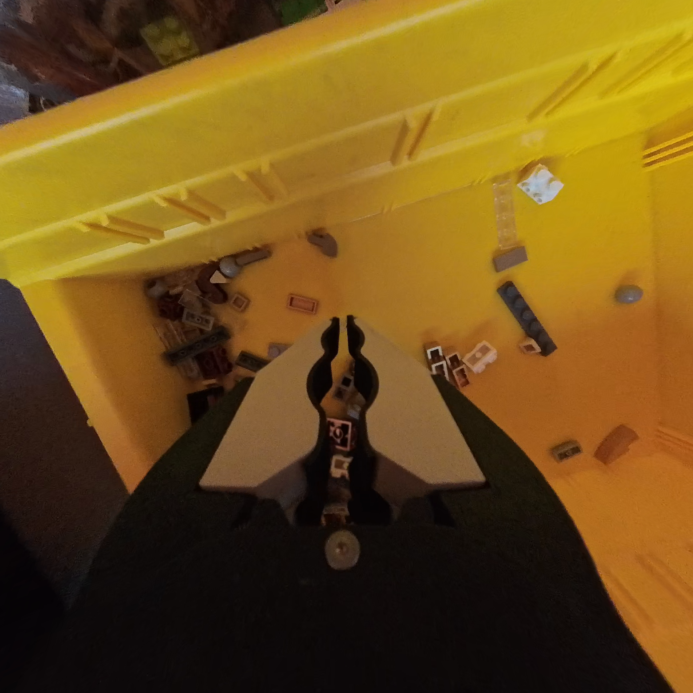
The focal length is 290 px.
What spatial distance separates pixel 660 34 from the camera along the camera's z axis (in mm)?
70

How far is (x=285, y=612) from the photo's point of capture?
43 mm

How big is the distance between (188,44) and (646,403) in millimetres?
288

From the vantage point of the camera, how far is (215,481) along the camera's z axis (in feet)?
0.21

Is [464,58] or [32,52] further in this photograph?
[32,52]

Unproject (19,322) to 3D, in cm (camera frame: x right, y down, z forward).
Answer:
(-18.0, -1.4, 16.2)

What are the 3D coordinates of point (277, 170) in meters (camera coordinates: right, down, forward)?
(-0.020, -0.051, 0.084)

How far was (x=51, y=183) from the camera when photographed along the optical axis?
0.06 meters

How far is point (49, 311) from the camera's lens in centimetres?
11.1

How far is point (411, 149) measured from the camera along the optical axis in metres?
0.10

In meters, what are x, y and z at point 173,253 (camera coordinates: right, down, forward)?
(-0.071, -0.039, 0.121)

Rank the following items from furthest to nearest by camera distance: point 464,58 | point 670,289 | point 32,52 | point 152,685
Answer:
1. point 670,289
2. point 32,52
3. point 464,58
4. point 152,685

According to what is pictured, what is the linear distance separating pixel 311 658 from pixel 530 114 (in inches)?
5.69

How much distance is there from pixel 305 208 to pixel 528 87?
77mm

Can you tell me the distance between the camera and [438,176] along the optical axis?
12.3cm

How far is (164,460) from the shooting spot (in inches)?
2.74

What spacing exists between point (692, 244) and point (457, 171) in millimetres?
121

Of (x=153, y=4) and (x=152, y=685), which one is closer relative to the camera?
(x=152, y=685)

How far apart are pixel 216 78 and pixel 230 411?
0.07 metres

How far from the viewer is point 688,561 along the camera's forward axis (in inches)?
5.20

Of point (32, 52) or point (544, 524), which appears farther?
point (32, 52)

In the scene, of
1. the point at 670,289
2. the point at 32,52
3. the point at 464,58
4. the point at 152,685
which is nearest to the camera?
the point at 152,685

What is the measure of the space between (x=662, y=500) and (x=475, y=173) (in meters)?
0.20
